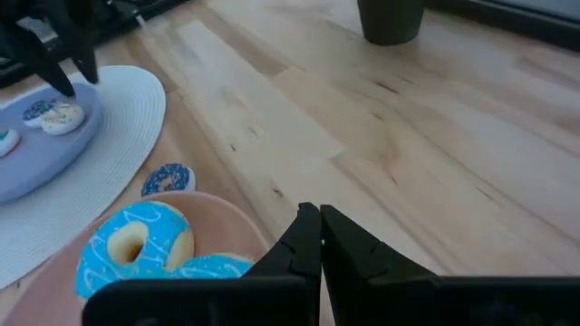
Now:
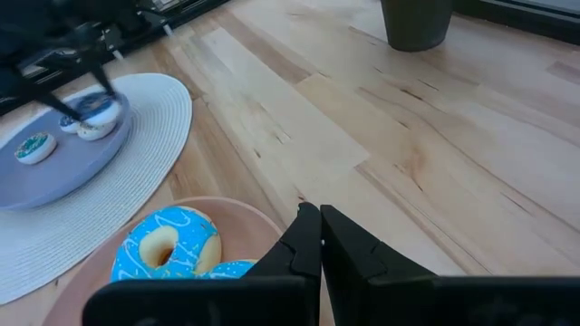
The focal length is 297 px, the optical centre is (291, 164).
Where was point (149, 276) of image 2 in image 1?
[117, 274]
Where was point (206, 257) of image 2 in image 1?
[177, 252]
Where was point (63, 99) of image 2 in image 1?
[27, 92]
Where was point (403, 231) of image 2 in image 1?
[376, 222]
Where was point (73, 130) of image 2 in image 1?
[37, 125]
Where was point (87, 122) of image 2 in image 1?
[52, 116]
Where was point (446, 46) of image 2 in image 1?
[419, 40]
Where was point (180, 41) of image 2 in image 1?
[154, 32]
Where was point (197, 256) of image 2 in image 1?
[167, 252]
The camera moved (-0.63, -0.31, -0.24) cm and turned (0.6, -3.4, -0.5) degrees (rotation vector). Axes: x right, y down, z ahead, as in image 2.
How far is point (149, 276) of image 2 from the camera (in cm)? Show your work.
Same point in image 1: (117, 274)
Lens distortion: small
With the camera's turn undone = (117, 274) rotated by (-0.6, 3.4, 0.5) degrees = (138, 273)
Disparity in x = 138 − 149 = -11 px
Pixels from centre = 138 − 291 = -153 px
Depth = (focal length × move right − pixels from centre × move ahead) ÷ disparity = (297 × (-0.63) − (-153) × (-0.24)) ÷ (-11) = (-187.11 − 36.72) ÷ (-11) = -223.83 ÷ (-11) = 20.3 cm
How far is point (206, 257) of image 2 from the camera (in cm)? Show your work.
Same point in image 1: (177, 252)
Lens distortion: small
With the camera's turn undone = (177, 252) rotated by (-0.6, 3.4, 0.5) degrees = (196, 253)
Disparity in x = 196 − 206 = -10 px
Pixels from centre = 196 − 291 = -95 px
Depth = (focal length × move right − pixels from centre × move ahead) ÷ disparity = (297 × (-0.63) − (-95) × (-0.24)) ÷ (-10) = (-187.11 − 22.8) ÷ (-10) = -209.91 ÷ (-10) = 21.0 cm
